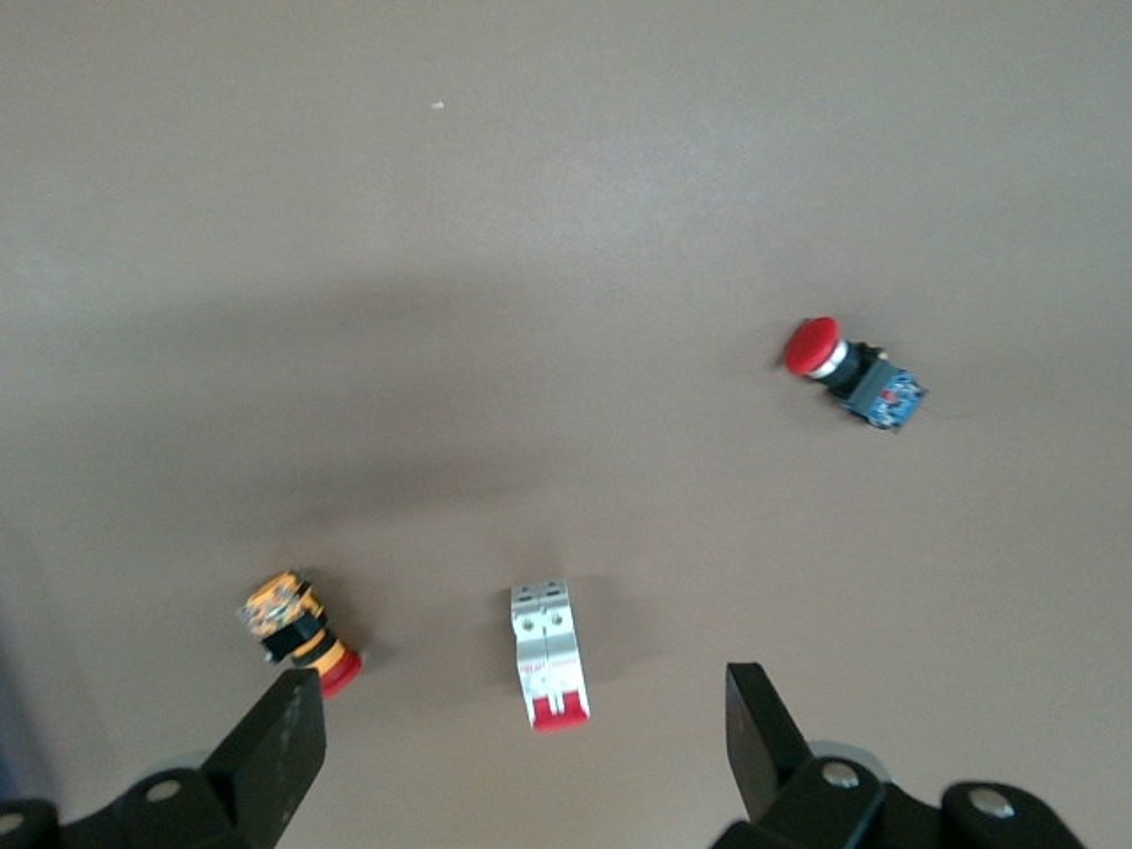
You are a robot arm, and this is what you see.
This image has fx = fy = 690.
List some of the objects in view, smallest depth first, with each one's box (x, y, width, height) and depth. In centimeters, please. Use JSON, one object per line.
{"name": "white circuit breaker", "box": [511, 580, 78, 152], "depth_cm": 38.9}
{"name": "red emergency stop button", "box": [784, 317, 61, 60], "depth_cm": 38.9}

